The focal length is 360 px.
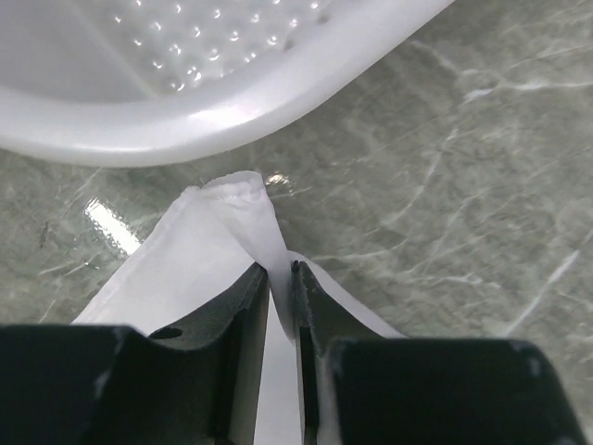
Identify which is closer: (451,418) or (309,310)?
(451,418)

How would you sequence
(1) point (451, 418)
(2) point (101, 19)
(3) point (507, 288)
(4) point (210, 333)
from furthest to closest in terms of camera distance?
(3) point (507, 288), (2) point (101, 19), (4) point (210, 333), (1) point (451, 418)

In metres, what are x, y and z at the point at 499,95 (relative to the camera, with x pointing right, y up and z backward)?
(0.144, 0.091, -0.253)

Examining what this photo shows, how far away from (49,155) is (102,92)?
165 mm

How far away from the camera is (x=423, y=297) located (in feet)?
0.849

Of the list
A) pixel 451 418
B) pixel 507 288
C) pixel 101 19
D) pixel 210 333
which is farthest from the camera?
pixel 507 288

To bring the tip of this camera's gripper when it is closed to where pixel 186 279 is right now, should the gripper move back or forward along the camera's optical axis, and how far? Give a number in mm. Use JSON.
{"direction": "forward", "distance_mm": 86}

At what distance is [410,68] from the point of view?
9.69 inches

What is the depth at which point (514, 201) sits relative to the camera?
0.260 meters

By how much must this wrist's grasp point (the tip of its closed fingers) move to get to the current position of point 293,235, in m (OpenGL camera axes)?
(0.005, 0.011, -0.098)

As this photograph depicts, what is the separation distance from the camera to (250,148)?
24.0cm

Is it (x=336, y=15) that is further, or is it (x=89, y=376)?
(x=336, y=15)

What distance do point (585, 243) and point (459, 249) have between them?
99mm

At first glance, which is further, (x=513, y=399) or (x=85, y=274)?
(x=85, y=274)

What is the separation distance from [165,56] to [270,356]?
0.209m

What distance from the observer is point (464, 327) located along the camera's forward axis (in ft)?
0.864

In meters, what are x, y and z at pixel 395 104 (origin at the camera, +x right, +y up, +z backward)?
(0.068, 0.082, -0.247)

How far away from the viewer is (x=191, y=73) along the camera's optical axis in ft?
0.764

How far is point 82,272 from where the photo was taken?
23.6 cm

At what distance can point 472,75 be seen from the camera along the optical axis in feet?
0.821

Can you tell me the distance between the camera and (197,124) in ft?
0.300

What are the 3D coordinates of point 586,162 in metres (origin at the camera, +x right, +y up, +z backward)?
(0.214, 0.046, -0.263)

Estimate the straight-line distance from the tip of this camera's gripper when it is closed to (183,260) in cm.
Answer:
10.8

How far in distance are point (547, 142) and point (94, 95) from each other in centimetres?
31.2

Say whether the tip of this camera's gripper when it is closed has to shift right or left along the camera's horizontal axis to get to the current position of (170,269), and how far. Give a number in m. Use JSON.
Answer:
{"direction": "left", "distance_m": 0.075}

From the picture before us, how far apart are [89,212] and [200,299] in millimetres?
92
